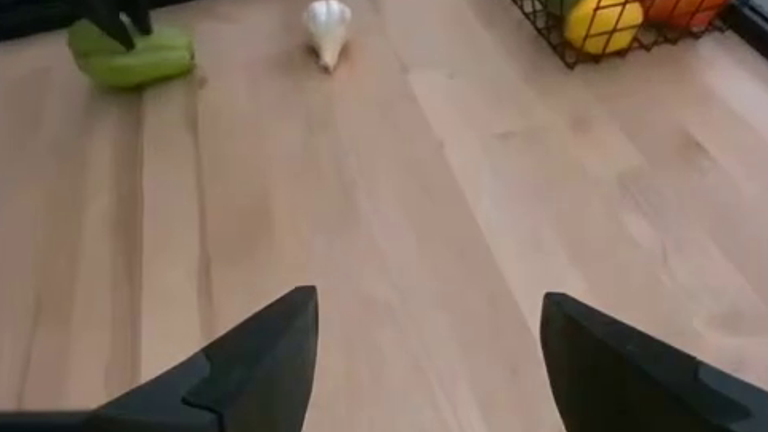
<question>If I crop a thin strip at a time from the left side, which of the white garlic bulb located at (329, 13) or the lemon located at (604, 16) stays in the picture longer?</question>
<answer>The lemon</answer>
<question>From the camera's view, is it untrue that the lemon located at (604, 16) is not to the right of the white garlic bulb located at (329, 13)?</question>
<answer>Yes</answer>
